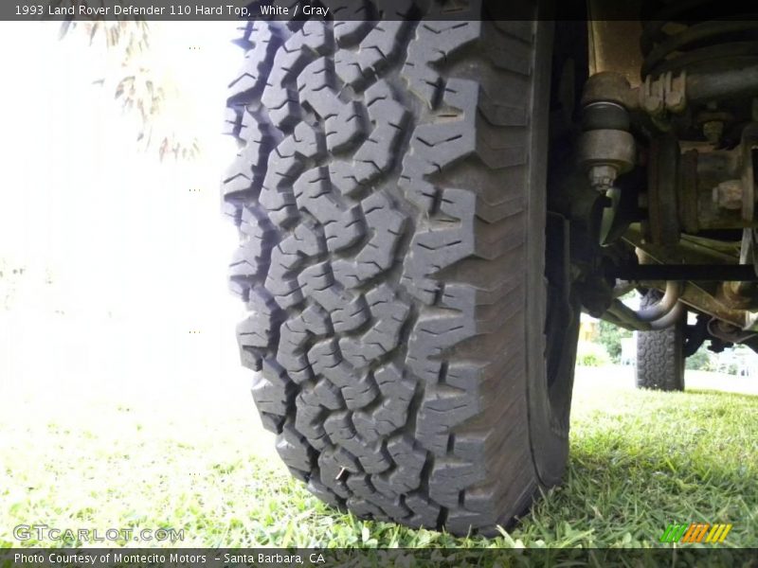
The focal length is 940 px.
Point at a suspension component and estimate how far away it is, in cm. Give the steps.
Location: (605, 143)
Edges: (605, 100), (605, 191)
Apparent span = 191 − 100 = 91 px
Real span ≈ 9.6 cm
Depth = focal length × real span / apparent span = 940 × 9.6 / 91 = 99.2 cm
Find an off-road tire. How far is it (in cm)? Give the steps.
Location: (401, 261)
Edges: (367, 4), (435, 526)
Apparent span = √((435 − 367)² + (526 − 4)²) = 526 px
Real span ≈ 51.8 cm
Depth = focal length × real span / apparent span = 940 × 51.8 / 526 = 92.6 cm
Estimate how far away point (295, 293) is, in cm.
95.3
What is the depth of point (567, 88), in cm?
113.3
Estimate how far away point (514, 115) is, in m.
0.901
